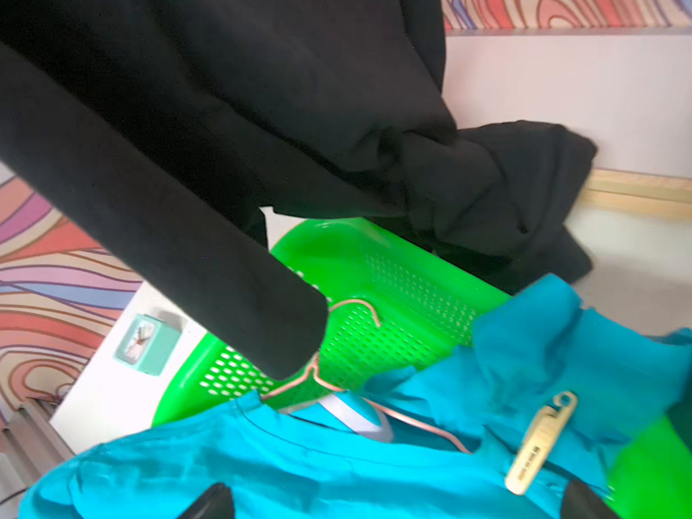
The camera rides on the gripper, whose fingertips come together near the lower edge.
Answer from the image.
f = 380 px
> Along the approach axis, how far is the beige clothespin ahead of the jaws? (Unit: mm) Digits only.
125
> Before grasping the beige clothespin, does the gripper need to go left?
No
